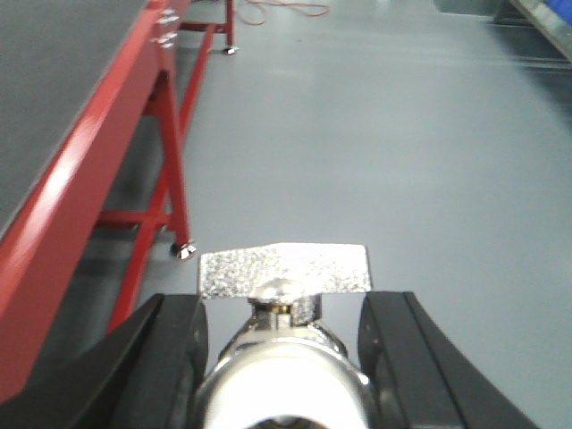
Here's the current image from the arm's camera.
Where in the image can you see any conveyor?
<45, 106>
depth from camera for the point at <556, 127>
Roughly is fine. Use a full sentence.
In this image, the depth of the point at <556, 127> is roughly 2.0 m.
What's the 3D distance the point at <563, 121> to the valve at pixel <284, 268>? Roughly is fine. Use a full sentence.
The distance separating the point at <563, 121> and the valve at pixel <284, 268> is roughly 2.3 m.
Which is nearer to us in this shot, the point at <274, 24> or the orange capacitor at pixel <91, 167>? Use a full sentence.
I can't find the orange capacitor in this picture.
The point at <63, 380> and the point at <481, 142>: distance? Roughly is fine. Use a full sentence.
From the point at <63, 380> to the point at <481, 142> it is 2.0 m.
